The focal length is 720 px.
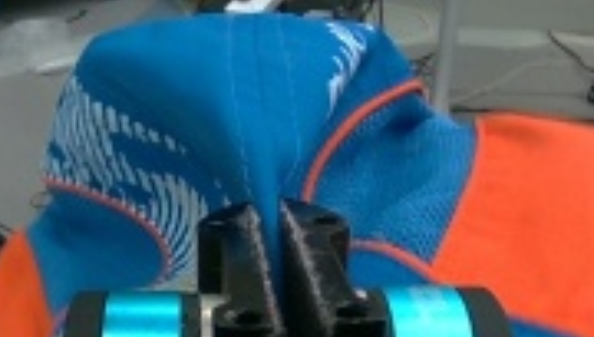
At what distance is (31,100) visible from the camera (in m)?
2.10

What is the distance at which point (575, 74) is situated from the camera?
7.391ft

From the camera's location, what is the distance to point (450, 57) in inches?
69.85

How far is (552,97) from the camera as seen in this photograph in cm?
214.7

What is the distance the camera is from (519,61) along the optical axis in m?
2.34

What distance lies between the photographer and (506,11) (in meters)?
1.75

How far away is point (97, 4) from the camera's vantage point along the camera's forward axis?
106.71 inches
